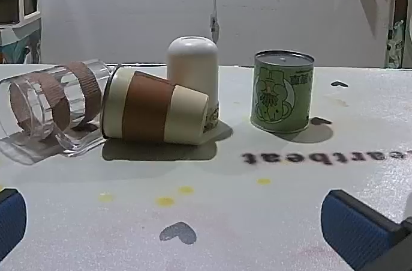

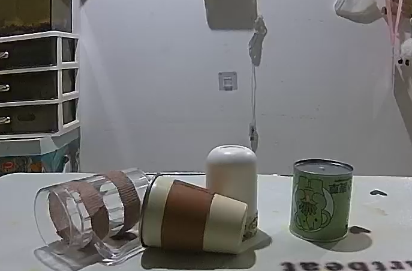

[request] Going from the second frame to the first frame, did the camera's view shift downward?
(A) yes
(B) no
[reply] A
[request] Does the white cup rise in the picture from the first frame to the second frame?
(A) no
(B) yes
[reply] A
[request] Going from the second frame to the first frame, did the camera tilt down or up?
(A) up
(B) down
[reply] B
